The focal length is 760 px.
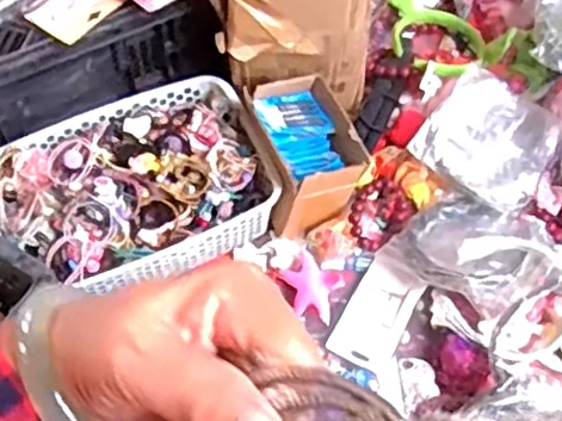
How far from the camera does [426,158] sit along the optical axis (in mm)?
884

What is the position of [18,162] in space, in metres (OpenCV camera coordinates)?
(-0.281, -0.050, 0.824)

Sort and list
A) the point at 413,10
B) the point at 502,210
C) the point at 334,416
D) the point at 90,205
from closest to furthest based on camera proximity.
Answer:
the point at 334,416, the point at 90,205, the point at 502,210, the point at 413,10

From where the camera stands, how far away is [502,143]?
0.903 m

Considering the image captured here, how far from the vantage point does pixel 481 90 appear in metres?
0.914

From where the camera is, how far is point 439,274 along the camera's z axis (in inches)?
31.79

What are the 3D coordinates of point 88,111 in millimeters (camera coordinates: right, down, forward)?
(-218, -112, 877)

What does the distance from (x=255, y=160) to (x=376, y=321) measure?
0.225m

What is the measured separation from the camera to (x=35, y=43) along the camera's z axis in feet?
2.608

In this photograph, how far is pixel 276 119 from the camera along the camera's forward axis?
841 millimetres

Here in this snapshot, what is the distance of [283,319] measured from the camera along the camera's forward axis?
25.3 cm

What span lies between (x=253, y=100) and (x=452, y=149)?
9.50 inches

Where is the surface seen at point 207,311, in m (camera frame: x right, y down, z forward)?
(-0.025, 0.034, 0.252)

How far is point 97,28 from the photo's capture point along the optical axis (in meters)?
0.810

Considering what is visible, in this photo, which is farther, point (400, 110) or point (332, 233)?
point (400, 110)

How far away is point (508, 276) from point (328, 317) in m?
0.202

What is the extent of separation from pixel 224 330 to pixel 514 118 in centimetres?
74.4

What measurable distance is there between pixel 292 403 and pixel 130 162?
2.040ft

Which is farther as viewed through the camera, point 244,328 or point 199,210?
point 199,210

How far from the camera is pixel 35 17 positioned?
2.634 ft

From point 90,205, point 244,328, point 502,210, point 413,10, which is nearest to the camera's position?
point 244,328

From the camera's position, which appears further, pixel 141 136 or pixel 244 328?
pixel 141 136

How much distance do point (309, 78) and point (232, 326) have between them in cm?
64.4
